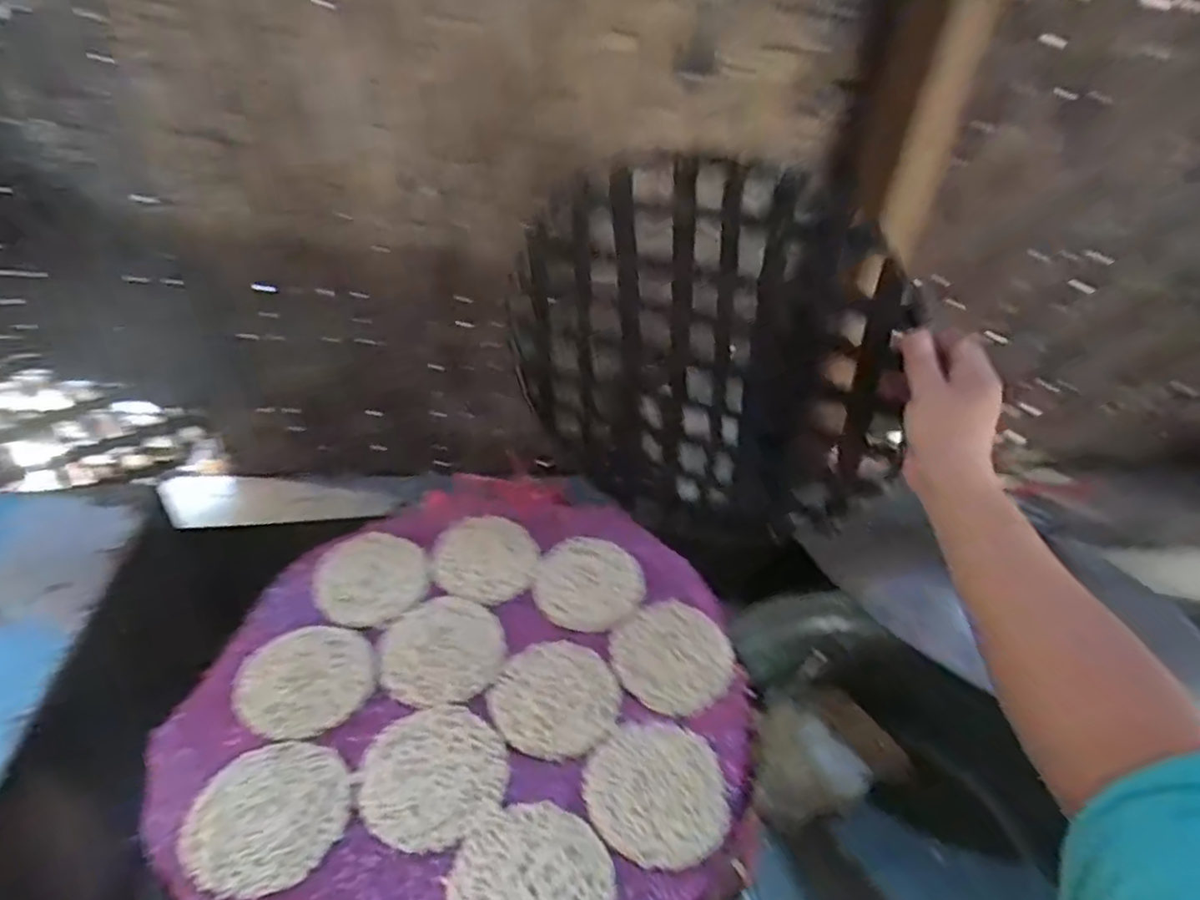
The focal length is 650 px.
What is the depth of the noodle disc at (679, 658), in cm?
44.6
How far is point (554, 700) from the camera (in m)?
0.42
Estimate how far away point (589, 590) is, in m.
0.49
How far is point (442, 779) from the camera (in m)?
0.38
